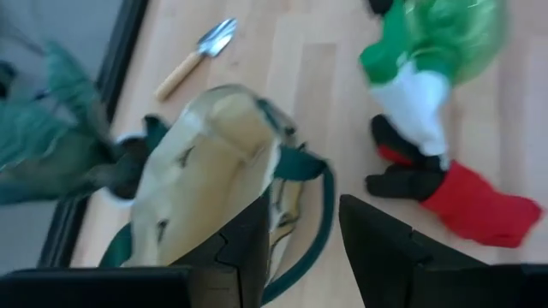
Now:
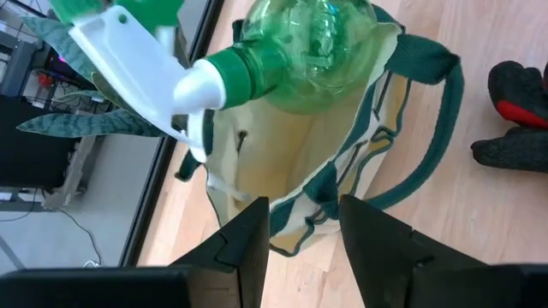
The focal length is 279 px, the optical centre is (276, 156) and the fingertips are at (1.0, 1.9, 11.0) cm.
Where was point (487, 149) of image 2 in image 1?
[376, 182]
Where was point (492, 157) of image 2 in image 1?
[381, 189]
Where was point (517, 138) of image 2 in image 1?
[395, 174]
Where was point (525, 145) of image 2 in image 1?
[399, 180]
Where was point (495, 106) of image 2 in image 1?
[377, 149]
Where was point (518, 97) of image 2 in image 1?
[391, 143]
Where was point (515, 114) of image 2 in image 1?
[391, 155]
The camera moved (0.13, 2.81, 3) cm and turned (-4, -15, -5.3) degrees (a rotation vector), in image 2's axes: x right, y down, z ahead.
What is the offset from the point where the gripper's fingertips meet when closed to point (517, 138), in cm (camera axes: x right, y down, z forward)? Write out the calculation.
Match in image 1: (395, 174)
Lens distortion: small
Without the rotation = (395, 174) rotated by (4, 15, 5.3) degrees = (492, 172)
Shift in y = 172 - 138 = 34 px
Pixels from centre = 172 - 156 = 16 px
Depth = (focal length * move down - pixels from centre * move ahead) / shift = (279 * 2.81 - 16 * 3) / 34 = (783.99 - 48) / 34 = 735.99 / 34 = 21.6 cm
Right of the camera ≈ 19.0 cm
Down from the camera ≈ -1.5 cm
From the fingertips = (right, down, depth) - fingertips = (19.0, -1.5, 21.6) - (1.0, 1.9, 11.0) = (18.0, -3.4, 10.6) cm
Would closing now pinch that exact spot? no
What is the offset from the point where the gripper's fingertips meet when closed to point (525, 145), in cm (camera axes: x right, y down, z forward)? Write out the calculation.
Match in image 1: (399, 180)
Lens distortion: small
Without the rotation = (399, 180) rotated by (4, 15, 5.3) degrees = (497, 180)
Shift in y = 180 - 145 = 35 px
Pixels from centre = 180 - 156 = 24 px
Depth = (focal length * move down - pixels from centre * move ahead) / shift = (279 * 2.81 - 24 * 3) / 35 = (783.99 - 72) / 35 = 711.99 / 35 = 20.3 cm
Right of the camera ≈ 18.4 cm
Down from the camera ≈ -0.9 cm
From the fingertips = (right, down, depth) - fingertips = (18.4, -0.9, 20.3) - (1.0, 1.9, 11.0) = (17.4, -2.8, 9.3) cm
Would closing now pinch that exact spot? no
